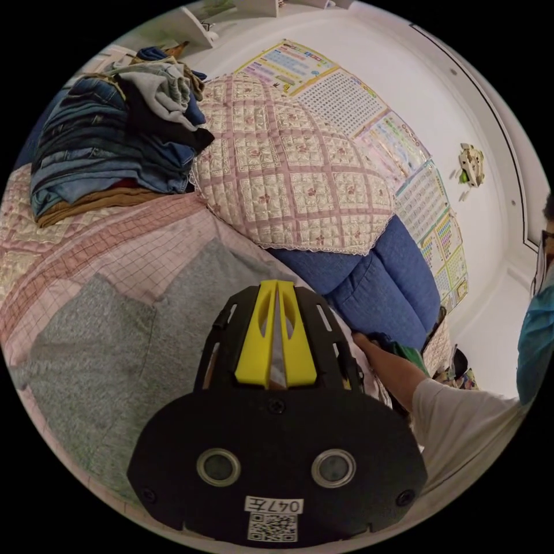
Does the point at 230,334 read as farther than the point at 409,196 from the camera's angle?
No

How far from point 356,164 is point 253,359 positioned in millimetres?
1197

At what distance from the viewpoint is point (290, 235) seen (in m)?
0.847

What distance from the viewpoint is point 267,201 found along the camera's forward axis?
769 millimetres

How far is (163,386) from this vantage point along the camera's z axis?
19.8 centimetres

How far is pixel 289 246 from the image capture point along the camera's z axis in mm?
877

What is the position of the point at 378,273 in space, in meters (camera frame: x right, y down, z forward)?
(0.745, -0.075, 1.105)

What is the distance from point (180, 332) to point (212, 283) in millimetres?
203

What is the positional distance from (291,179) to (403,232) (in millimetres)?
1061

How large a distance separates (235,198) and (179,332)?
0.705 meters

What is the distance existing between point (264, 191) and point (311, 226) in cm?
31.0

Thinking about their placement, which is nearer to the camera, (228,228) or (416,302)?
(228,228)

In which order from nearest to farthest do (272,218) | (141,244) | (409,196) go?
(141,244) < (272,218) < (409,196)

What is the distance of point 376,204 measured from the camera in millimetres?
905

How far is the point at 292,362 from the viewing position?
6.8cm

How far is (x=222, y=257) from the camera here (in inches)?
23.07

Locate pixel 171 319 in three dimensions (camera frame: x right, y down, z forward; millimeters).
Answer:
(-235, 79, 299)

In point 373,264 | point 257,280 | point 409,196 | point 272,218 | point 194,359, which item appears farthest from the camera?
point 409,196

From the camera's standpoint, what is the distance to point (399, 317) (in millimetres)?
1195

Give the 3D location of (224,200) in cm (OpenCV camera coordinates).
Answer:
(-29.4, -43.0, 75.6)

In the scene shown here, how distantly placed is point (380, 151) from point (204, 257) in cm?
198.3

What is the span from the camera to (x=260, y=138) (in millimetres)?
700

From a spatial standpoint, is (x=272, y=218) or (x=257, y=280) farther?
(x=272, y=218)
